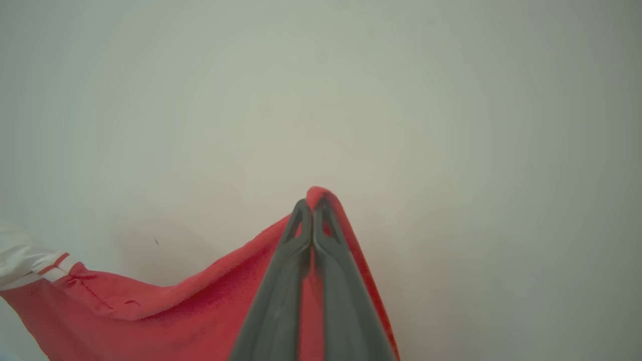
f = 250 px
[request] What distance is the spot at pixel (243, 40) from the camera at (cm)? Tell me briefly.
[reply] Roughly 27.3 cm.
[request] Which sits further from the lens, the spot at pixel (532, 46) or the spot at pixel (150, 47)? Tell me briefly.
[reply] The spot at pixel (150, 47) sits farther back.
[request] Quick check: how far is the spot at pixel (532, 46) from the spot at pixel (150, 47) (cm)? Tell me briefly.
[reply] Best guess: 42.7 cm.
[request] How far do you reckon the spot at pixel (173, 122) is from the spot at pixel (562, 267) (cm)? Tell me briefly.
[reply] Around 46.2 cm, point to point.
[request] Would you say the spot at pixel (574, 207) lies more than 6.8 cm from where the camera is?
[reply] Yes
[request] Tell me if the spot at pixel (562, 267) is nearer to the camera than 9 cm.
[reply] No
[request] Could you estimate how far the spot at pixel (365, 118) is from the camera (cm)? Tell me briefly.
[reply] 21.0 cm.
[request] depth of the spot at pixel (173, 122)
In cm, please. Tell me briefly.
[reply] Depth: 34.6 cm.
